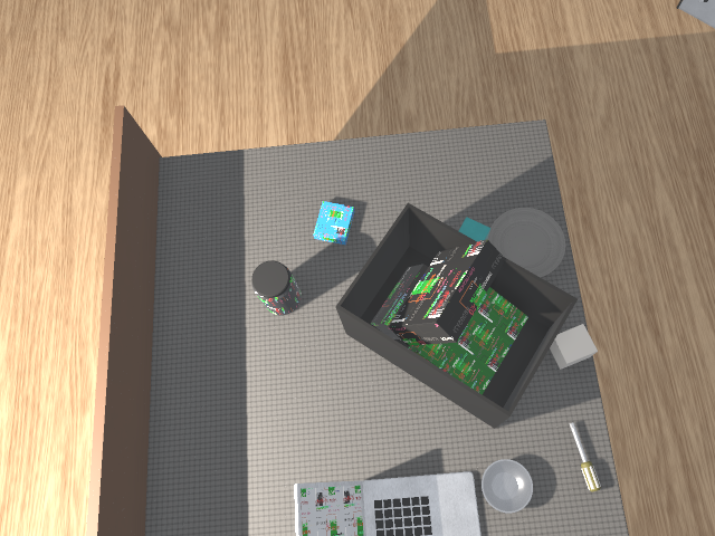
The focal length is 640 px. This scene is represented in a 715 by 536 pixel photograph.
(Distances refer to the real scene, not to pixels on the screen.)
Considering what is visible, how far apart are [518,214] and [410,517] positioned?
711 mm

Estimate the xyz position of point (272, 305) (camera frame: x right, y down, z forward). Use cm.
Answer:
(-18.3, 8.1, 137.4)

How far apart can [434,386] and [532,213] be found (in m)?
0.471

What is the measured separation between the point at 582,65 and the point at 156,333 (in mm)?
2067

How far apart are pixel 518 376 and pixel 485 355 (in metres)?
0.111

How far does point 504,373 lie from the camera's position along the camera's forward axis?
136.7 cm

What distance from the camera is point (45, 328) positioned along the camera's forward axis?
2.415 meters

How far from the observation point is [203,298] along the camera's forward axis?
1.483 meters

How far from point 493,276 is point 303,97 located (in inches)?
67.12

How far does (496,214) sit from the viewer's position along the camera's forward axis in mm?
1496

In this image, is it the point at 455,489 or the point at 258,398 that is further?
the point at 258,398

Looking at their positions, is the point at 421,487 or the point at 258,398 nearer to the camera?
the point at 421,487

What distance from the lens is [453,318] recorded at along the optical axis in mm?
1148

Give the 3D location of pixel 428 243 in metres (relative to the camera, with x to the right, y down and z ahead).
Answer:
(0.157, -0.053, 1.395)

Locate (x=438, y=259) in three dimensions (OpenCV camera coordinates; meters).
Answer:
(0.170, -0.017, 1.322)

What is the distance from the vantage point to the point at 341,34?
2.767 metres

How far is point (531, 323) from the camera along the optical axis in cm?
139.9

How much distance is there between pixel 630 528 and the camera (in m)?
2.023

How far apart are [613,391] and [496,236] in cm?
103.3

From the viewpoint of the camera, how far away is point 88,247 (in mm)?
2515
